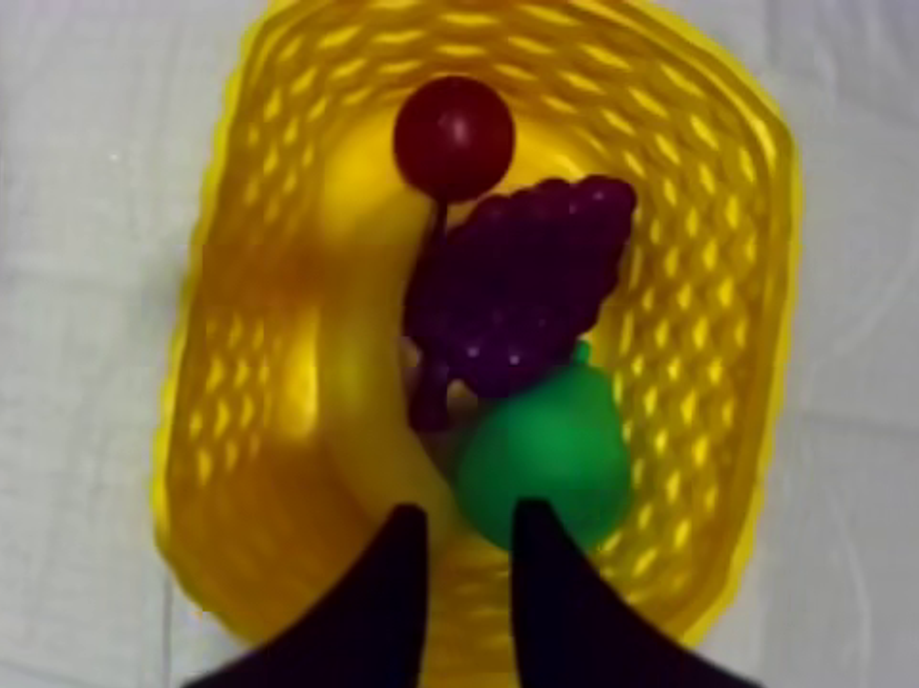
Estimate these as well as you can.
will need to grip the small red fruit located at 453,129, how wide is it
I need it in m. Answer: My estimate is 0.047 m.
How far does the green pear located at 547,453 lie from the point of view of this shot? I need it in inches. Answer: Depth: 10.1 in.
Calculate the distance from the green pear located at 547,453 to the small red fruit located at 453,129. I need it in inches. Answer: Around 4.8 in.
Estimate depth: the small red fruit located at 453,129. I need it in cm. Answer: About 26.2 cm.
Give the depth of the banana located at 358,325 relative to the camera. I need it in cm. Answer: Roughly 27.1 cm from the viewpoint.
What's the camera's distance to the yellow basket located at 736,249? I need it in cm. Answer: Roughly 25.2 cm from the viewpoint.
